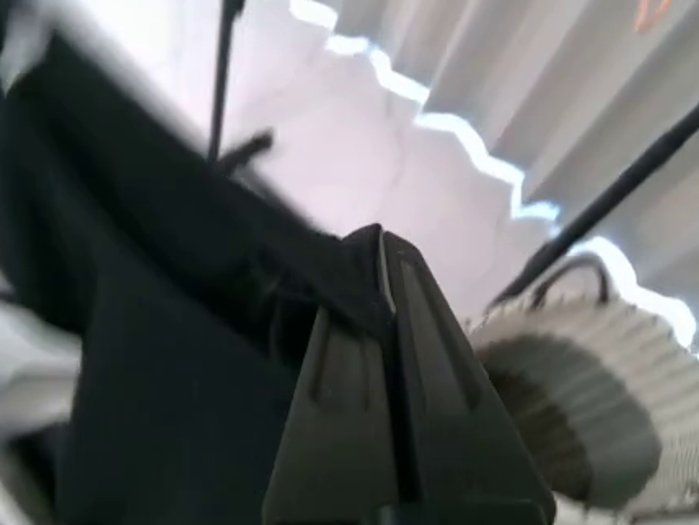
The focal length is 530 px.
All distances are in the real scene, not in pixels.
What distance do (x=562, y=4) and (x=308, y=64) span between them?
0.754 metres

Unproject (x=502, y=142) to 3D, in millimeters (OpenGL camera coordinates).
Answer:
(409, 323, -1431)

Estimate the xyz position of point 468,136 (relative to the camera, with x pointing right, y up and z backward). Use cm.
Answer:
(33.8, 36.3, -152.4)

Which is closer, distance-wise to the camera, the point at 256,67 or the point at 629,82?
the point at 629,82

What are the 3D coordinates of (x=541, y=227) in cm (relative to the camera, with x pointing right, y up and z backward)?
(54.6, 10.1, -152.5)

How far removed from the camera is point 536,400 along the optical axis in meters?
1.091

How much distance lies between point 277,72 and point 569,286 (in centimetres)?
110.4

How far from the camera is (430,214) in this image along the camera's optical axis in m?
1.454

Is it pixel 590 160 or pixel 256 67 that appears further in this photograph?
pixel 256 67

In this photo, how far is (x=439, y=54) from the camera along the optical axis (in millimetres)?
1412

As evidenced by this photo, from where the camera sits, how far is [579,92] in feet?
4.025

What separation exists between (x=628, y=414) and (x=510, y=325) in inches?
12.73

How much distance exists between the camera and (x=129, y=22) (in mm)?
1506

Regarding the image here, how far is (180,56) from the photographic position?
1490mm

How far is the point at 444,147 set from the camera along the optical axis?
1.591 m

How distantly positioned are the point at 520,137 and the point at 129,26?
1149 millimetres

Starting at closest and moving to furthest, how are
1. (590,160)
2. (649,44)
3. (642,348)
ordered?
1. (642,348)
2. (649,44)
3. (590,160)

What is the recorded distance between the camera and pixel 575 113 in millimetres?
1258

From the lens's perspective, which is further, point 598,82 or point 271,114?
point 271,114

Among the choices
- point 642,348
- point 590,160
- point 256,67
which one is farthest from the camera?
point 256,67

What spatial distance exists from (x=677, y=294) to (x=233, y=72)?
1.341 metres

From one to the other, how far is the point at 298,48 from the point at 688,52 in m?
1.042

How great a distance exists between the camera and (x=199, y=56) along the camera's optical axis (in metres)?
1.510
